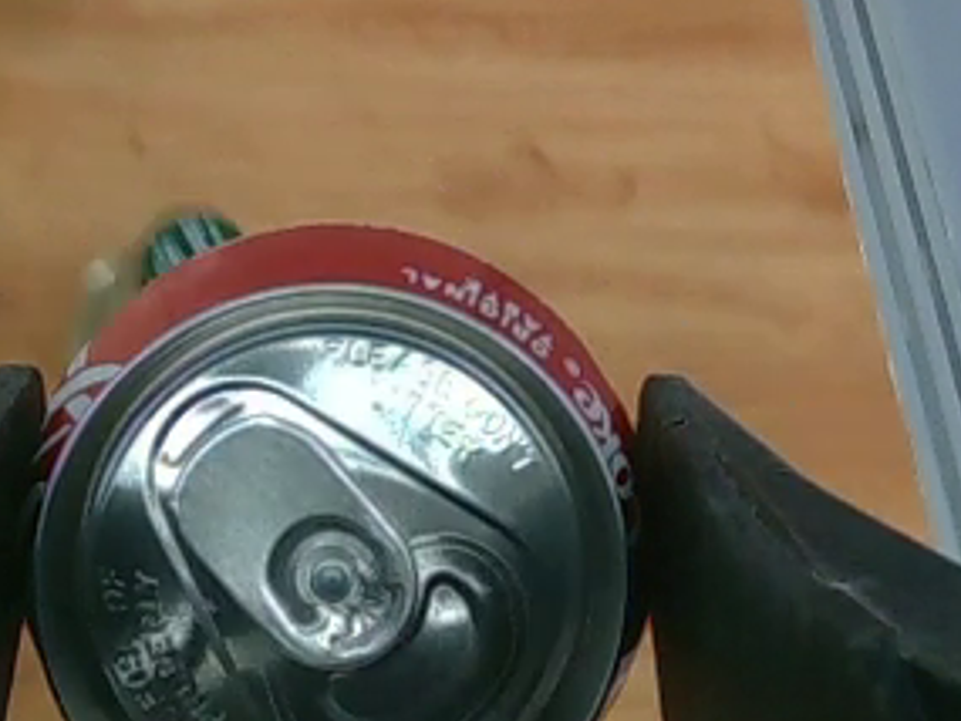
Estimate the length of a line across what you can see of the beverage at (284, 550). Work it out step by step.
Real size: about 5.4 cm
Opposite edges: (35, 550), (628, 550)
Apparent size = 628 - 35 = 593 px
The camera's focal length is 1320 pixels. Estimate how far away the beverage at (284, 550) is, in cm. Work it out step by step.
Distance from the camera = focal length * real size / apparent size = 1320 * 5.4 / 593 = 12.0 cm
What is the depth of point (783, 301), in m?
0.535
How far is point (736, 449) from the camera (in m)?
0.119
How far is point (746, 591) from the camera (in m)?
0.098
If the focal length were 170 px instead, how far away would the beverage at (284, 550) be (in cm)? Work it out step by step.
Distance from the camera = focal length * real size / apparent size = 170 * 5.4 / 593 = 1.5 cm
